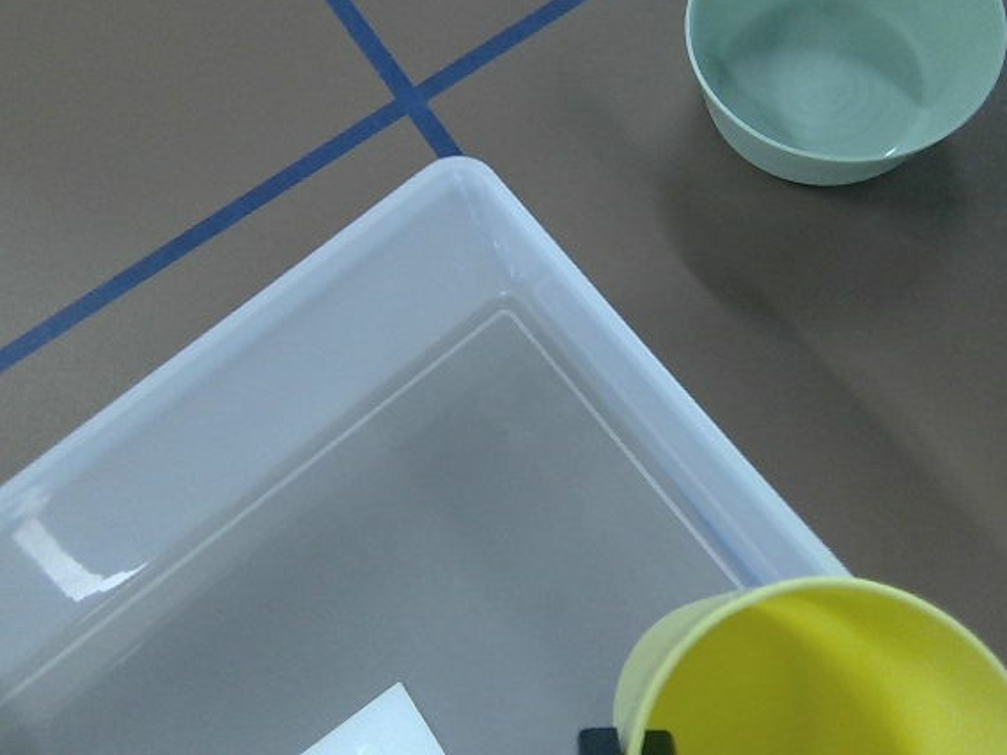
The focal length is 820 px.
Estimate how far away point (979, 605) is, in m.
0.294
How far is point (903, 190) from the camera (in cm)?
33.8
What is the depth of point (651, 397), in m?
0.250
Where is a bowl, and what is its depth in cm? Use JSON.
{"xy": [846, 36], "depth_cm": 35.8}
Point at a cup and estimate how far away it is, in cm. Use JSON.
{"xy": [835, 676], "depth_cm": 21.2}
